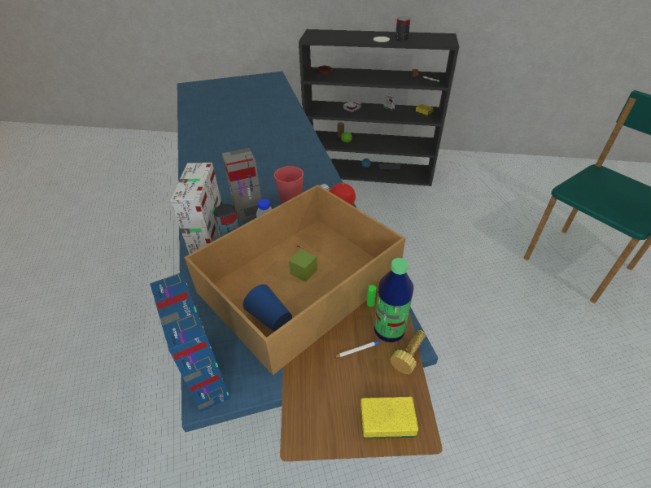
Pick the farther one: the box seen at <189, 342> or the cup seen at <289, 188>. Answer: That's the cup.
Guess how far pixel <172, 257> is from the lens. Give it in feet. Answer: Around 7.6 ft.
Is it more than 9 ft from the camera to pixel <555, 355>? Answer: Nope
Figure out whether pixel <594, 180> or pixel <505, 448> is nearer the camera. Answer: Pixel <505, 448> is in front.
